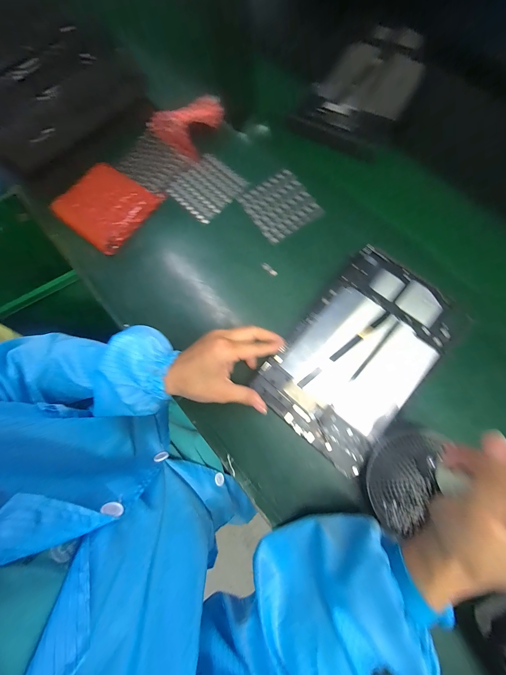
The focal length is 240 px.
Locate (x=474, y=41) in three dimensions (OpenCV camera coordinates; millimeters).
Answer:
(452, -606, 498)

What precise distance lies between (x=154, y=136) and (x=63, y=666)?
61.6 centimetres

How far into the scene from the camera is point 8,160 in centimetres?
35.6

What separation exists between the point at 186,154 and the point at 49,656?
22.09 inches

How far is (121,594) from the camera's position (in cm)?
19.8

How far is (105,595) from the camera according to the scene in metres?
0.188

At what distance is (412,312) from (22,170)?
59.1 centimetres

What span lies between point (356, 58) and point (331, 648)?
75.2cm

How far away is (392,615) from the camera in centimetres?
16.9

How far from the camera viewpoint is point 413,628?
168mm

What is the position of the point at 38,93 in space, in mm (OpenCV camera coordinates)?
(-293, -333, 332)

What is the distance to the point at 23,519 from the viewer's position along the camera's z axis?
0.547ft

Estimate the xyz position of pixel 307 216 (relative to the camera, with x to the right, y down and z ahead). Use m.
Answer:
(0.082, -0.183, 0.366)

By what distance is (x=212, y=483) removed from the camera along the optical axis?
395 mm

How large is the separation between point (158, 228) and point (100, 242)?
8.7cm

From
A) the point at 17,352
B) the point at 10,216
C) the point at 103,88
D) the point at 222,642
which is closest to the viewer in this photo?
the point at 222,642

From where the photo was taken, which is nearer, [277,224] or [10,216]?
[277,224]

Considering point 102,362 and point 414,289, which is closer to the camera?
point 102,362

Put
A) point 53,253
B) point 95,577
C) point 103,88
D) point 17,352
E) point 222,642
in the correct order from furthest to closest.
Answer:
point 53,253
point 103,88
point 17,352
point 222,642
point 95,577

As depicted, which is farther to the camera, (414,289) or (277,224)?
(277,224)

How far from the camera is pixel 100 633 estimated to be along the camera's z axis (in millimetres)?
175

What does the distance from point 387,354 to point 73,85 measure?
0.563m

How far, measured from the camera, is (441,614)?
0.180 meters
